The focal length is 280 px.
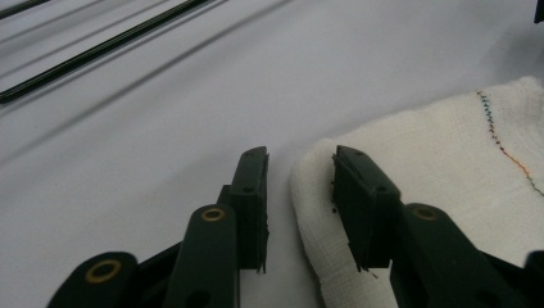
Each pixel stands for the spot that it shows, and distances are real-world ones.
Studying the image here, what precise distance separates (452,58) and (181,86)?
0.157 meters

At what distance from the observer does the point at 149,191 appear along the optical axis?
11.1 centimetres

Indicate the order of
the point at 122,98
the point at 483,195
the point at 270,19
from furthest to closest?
the point at 270,19 → the point at 122,98 → the point at 483,195

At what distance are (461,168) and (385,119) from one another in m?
0.033

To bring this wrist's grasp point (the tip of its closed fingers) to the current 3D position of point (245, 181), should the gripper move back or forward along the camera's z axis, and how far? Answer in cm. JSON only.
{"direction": "back", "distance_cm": 3.5}

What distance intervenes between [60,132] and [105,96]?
24 mm

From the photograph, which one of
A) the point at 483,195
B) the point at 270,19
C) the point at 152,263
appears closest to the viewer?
the point at 152,263

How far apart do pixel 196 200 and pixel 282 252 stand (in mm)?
40

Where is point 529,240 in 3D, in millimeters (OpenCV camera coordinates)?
(92, 31, 99)

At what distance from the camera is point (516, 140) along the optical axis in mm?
113

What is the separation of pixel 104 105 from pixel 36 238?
0.190 ft

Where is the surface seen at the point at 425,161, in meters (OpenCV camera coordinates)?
(0.056, 0.003, 0.102)

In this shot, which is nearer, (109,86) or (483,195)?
(483,195)

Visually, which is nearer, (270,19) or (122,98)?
(122,98)

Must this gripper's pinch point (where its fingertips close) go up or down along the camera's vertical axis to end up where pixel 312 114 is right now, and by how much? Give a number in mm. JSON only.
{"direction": "up", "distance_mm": 27}

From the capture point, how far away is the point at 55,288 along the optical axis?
0.309 feet

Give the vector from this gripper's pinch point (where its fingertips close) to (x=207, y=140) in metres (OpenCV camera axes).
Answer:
(-0.038, -0.013, 0.010)

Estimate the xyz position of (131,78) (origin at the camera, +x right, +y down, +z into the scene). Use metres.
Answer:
(-0.067, -0.036, 0.131)

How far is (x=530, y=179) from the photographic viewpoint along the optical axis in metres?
0.105

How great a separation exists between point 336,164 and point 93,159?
97 mm

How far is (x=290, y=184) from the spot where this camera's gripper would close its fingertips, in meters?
0.007

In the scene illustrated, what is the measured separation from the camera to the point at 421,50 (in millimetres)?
165

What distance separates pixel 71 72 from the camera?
5.03 inches

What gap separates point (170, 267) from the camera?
0.065 metres

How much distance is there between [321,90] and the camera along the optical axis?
143 mm

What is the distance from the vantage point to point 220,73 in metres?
0.139

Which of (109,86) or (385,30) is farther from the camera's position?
(385,30)
